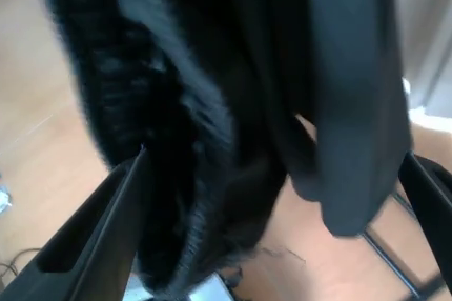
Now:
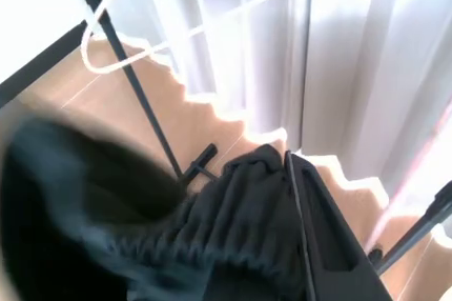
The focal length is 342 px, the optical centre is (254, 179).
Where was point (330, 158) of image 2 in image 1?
out of view
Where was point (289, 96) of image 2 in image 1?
[437, 37]
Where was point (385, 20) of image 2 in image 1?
out of view
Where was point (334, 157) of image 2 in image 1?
out of view
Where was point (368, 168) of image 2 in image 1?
out of view
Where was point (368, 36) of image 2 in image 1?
out of view
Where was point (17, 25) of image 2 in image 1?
out of view
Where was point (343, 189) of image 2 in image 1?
out of view
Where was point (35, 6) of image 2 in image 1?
out of view
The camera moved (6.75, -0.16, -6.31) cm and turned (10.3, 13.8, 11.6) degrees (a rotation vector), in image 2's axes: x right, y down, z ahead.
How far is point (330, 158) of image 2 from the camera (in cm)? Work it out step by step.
In image 1: out of view, so can't triangulate
Estimated depth ≈ 133.3 cm
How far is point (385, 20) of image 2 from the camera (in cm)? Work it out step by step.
In image 1: out of view, so can't triangulate
Estimated depth ≈ 71.9 cm
